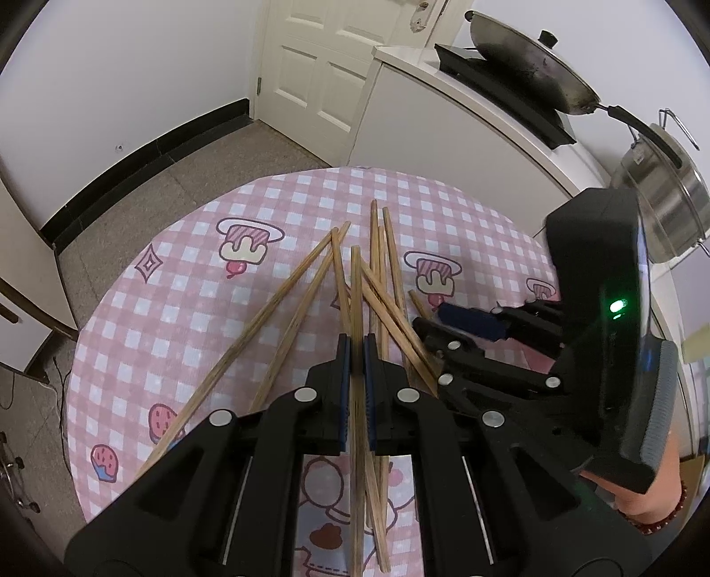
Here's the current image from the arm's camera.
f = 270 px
**Question:** Which one's further back, point [434, 133] or point [445, 218]?
**Answer:** point [434, 133]

**Question:** Tell me which of point [493, 383] and point [401, 316] is more distant from the lens.
**Answer:** point [401, 316]

**Question:** What's the z-distance of point [326, 112] from the camera? Round it. Spell it out.
**Answer:** one hundred seven centimetres

**Question:** From the camera, how far is point [147, 180]? Round it. Spell it out.
**Answer:** ninety-seven centimetres

**Question:** What's the camera depth reading for point [317, 104]? Round it. Spell it out.
**Answer:** one hundred six centimetres

